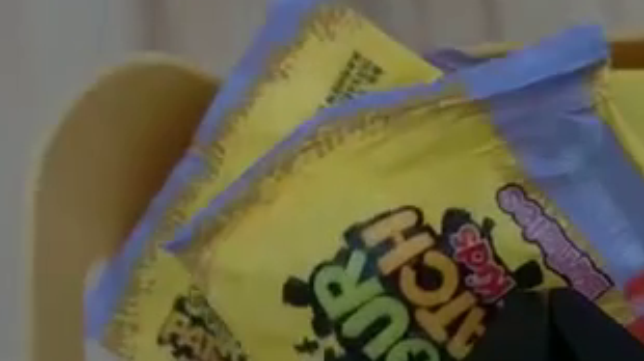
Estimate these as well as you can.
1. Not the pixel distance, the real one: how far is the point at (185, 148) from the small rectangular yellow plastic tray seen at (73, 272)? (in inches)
1.2
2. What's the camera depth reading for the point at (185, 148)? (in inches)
5.5
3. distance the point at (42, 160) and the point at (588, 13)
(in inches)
5.0
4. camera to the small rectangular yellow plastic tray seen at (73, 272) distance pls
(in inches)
5.1
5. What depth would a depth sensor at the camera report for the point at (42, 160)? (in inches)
4.9
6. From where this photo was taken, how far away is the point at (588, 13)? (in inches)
6.5
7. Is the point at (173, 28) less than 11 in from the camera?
yep
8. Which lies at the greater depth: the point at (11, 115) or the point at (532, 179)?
point at (11, 115)
